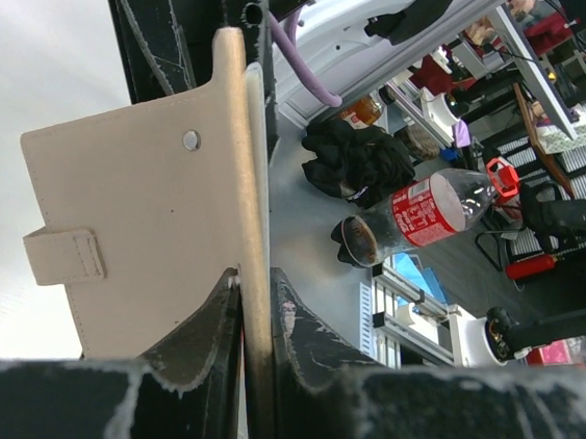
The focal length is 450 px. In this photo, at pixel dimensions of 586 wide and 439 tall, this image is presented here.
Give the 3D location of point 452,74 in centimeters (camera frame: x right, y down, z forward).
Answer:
(49.6, -45.6, 144.2)

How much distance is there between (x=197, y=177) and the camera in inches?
5.55

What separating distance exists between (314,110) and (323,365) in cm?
93.0

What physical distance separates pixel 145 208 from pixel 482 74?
1.048m

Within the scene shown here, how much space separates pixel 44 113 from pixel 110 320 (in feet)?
1.540

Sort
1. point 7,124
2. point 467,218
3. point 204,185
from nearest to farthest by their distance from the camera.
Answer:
1. point 204,185
2. point 7,124
3. point 467,218

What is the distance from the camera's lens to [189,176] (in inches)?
5.61

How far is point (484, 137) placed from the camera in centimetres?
432.3

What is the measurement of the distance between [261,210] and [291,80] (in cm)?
79.6

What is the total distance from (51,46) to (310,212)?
51.2cm

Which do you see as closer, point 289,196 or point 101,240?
point 101,240

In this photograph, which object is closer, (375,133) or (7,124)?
(7,124)

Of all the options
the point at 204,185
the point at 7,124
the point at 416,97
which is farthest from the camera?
the point at 416,97

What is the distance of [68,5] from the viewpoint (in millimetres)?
636

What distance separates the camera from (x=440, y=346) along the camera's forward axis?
3.277 feet

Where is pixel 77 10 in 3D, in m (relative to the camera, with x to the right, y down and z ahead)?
(-0.322, -0.312, 0.644)

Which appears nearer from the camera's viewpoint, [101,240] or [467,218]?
[101,240]

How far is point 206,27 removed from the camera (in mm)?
187

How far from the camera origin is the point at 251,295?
0.109m

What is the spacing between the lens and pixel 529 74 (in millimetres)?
990

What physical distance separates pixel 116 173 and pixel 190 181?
3.3 centimetres

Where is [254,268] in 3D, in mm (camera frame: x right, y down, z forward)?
(-10, 12, 111)

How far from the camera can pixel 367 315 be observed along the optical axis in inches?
34.37
